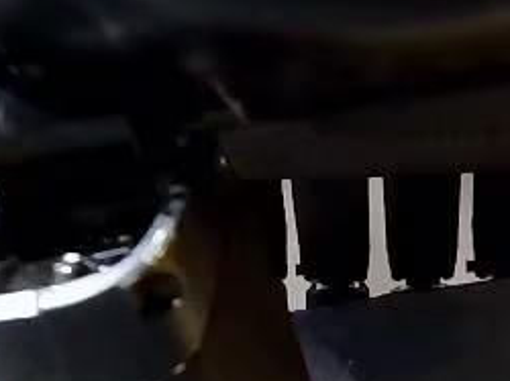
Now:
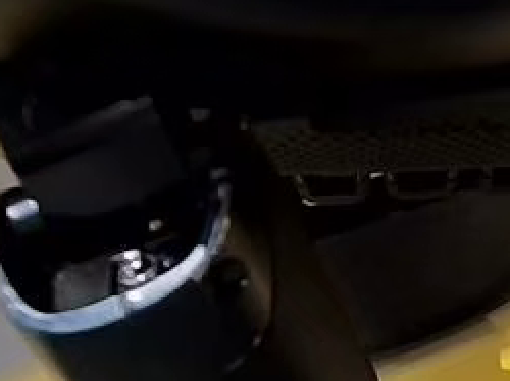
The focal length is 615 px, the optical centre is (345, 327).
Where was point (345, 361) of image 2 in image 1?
on the gripper
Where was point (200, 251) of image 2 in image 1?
moved
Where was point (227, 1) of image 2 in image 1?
on the gripper
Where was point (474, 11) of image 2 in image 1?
on the gripper
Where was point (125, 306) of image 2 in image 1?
moved
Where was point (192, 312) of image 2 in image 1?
on the gripper
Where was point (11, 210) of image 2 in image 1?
on the gripper
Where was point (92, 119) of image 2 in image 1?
on the gripper
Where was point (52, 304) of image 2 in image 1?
on the gripper
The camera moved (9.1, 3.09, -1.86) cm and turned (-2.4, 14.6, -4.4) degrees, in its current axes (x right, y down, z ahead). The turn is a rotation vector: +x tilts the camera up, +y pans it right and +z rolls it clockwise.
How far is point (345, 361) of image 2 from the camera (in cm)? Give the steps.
Match in image 1: it moves with the camera, so can't triangulate
Depth by eye ≈ 6.7 cm
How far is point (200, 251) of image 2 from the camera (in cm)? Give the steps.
Match in image 1: it moved, so can't triangulate
Depth by eye ≈ 5.0 cm
